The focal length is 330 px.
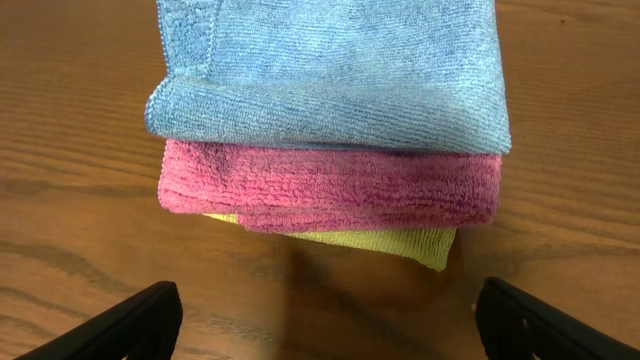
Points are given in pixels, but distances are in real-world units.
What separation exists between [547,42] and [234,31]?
229mm

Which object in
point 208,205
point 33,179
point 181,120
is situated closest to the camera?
point 181,120

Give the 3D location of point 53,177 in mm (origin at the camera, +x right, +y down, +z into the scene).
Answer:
(-184, -2, 219)

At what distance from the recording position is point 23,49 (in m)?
0.28

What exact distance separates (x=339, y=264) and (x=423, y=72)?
108mm

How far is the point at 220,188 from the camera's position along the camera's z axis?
14.5 cm

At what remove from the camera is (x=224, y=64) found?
0.506ft

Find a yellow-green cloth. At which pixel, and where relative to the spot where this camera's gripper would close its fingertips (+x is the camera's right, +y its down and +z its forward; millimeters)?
(399, 245), offset (40, -1, 70)

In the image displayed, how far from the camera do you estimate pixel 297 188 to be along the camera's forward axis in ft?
0.47

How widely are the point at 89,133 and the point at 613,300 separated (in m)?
0.34

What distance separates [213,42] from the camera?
15.9 centimetres

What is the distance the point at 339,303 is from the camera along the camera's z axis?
0.17 metres

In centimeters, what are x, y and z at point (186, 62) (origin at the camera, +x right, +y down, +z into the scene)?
(-6.8, -5.9, 16.0)

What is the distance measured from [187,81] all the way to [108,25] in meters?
0.23

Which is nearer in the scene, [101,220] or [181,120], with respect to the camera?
[181,120]

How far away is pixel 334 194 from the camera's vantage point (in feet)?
0.47

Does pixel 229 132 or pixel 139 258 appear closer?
pixel 229 132

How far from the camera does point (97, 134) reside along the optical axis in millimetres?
233
